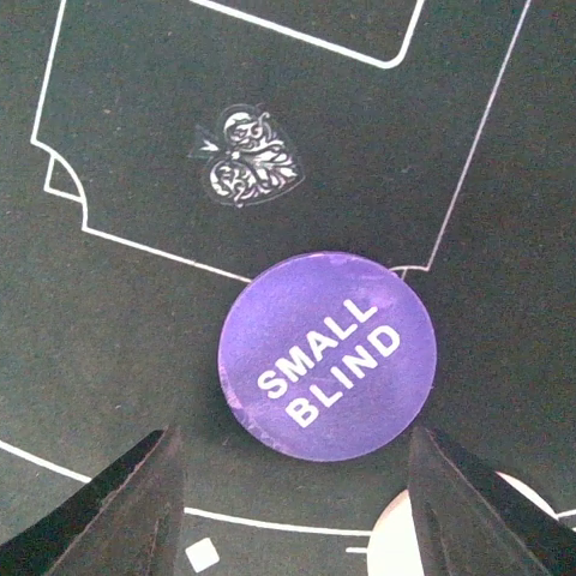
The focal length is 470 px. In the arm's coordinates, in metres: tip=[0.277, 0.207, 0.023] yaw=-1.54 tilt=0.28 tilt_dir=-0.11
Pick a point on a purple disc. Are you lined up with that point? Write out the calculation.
Purple disc: pixel (328, 359)
Where the gripper would land: (296, 434)
Error right in the picture ≈ 0.007 m
Error up in the picture ≈ 0.018 m
Picture right, in the arm's axes = (cos(yaw), sin(yaw)) = (cos(-1.54), sin(-1.54)) = (0.031, -1.000)
Picture up, in the arm's axes = (-sin(yaw), cos(yaw)) = (1.000, 0.031)
Move = error right × picture right + error up × picture up = 0.007 × (0.031, -1.000) + 0.018 × (1.000, 0.031) = (0.018, -0.006) m
Goal = tip + move = (0.277, 0.207) + (0.018, -0.006) = (0.295, 0.201) m
Distance to move = √(0.018² + (-0.006)²) = 0.019 m
Lined up (within 0.02 m)? 0.019 < 0.02, so yes
